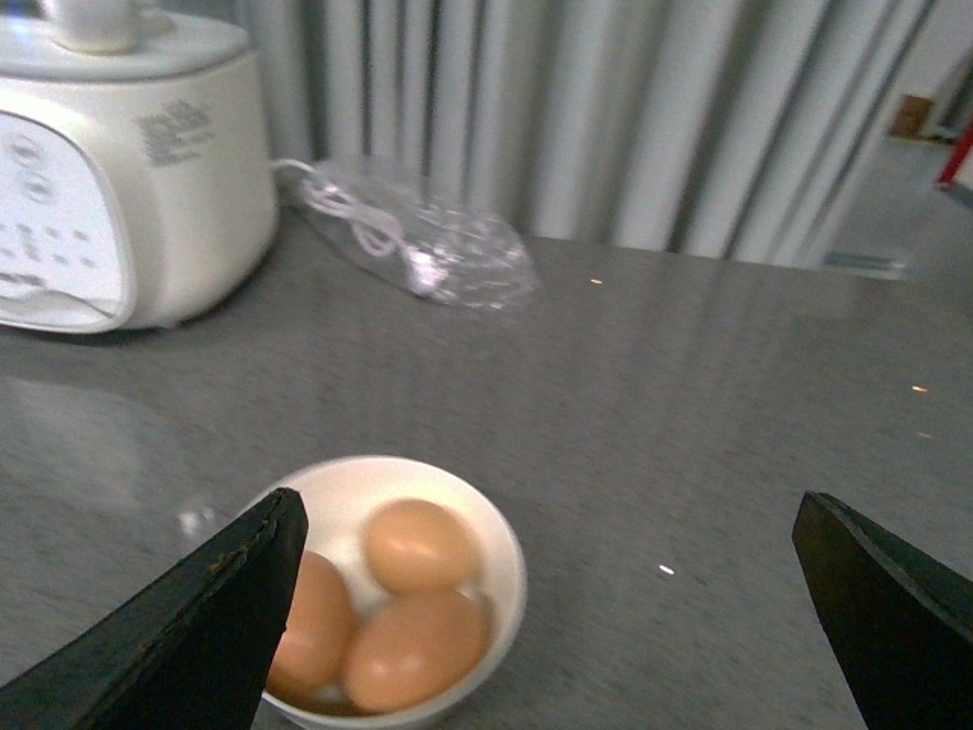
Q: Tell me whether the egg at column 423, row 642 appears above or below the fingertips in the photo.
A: below
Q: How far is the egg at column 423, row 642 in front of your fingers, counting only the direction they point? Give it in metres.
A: 0.06 m
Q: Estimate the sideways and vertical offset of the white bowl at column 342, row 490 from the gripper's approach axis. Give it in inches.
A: 3 in to the left, 5 in down
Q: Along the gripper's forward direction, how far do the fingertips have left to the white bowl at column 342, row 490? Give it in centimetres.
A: 14 cm
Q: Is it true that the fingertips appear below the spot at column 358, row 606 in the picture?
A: no
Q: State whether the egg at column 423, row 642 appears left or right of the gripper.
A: left
